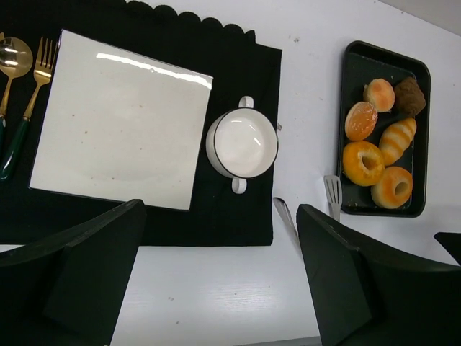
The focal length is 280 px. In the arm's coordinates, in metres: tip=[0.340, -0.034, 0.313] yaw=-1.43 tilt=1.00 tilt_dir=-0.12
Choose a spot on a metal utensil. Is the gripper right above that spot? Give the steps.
Metal utensil: at (45, 58)
Where the gripper would land: (155, 198)
Offset right in the picture: about -0.147 m
Offset up in the picture: about 0.186 m
Picture right, in the arm's axes = (cos(yaw), sin(yaw)) = (cos(-1.43), sin(-1.43)) = (0.140, -0.990)
Picture up, in the arm's axes = (-sin(yaw), cos(yaw)) = (0.990, 0.140)
Move = offset right * picture right + offset up * picture up = -0.147 * (0.140, -0.990) + 0.186 * (0.990, 0.140) = (0.164, 0.172) m
Goal = tip + move = (0.340, -0.034) + (0.164, 0.172) = (0.504, 0.138) m
Distance to move = sqrt(0.164^2 + 0.172^2) = 0.238 m
Lined up (within 0.02 m)? 0.238 >= 0.02, so no
